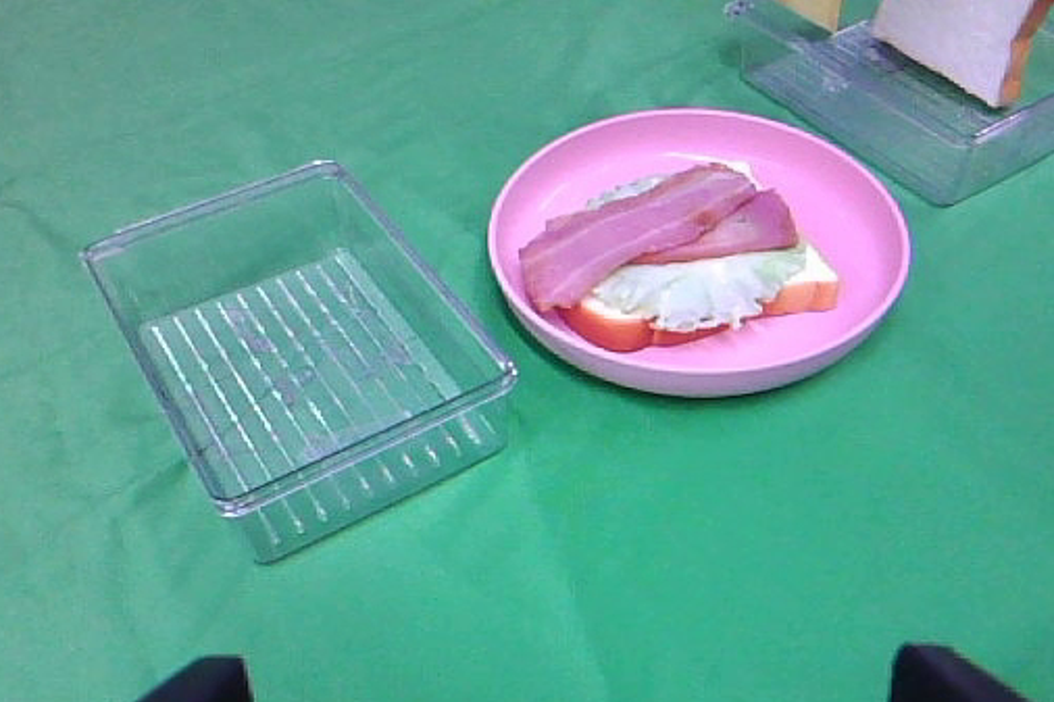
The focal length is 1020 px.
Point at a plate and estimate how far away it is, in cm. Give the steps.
Pixel: (842, 205)
Endpoints: (490, 252), (909, 252)
Apparent span = 909 - 490 = 419 px
Actual span ≈ 20.8 cm
Depth = focal length · actual span / apparent span = 1020 · 20.8 / 419 = 50.6 cm
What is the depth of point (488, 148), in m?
0.623
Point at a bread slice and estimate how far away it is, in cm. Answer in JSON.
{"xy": [971, 40], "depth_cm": 62.8}
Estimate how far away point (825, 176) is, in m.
0.559
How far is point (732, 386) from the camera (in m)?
0.467
